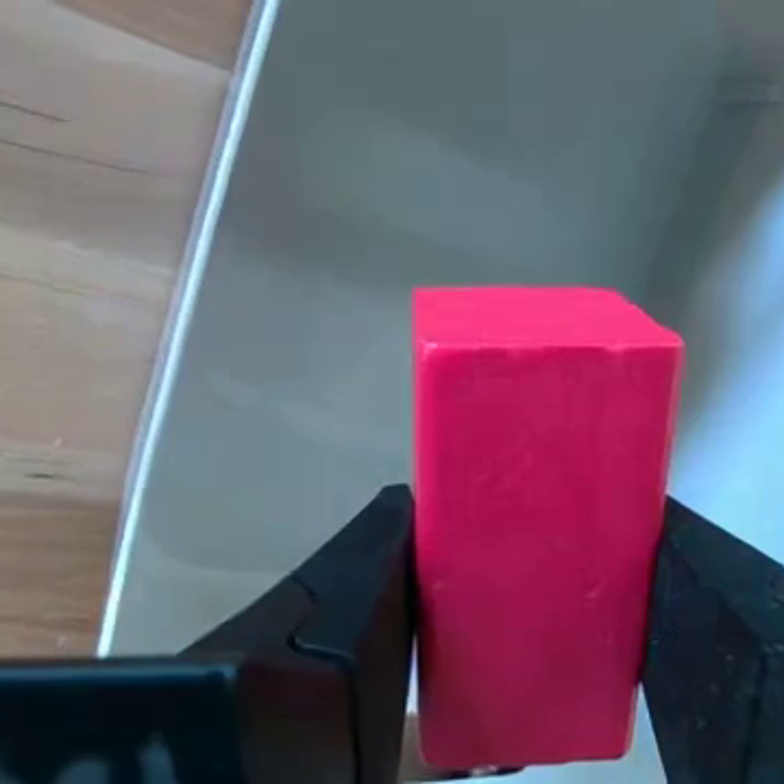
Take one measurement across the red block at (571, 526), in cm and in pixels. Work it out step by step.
Actual size: about 2.9 cm
Edge pixels: (416, 528), (660, 526)
Size in pixels = sqrt((660 - 416)^2 + (528 - 526)^2) = 244 px
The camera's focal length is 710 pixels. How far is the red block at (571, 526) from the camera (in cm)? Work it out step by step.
Depth = focal length * actual size / size in pixels = 710 * 2.9 / 244 = 8.4 cm
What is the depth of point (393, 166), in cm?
16.9
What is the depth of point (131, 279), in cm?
15.5
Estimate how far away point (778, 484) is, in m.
0.173
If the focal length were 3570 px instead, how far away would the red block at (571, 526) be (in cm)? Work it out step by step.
Depth = focal length * actual size / size in pixels = 3570 * 2.9 / 244 = 42.4 cm
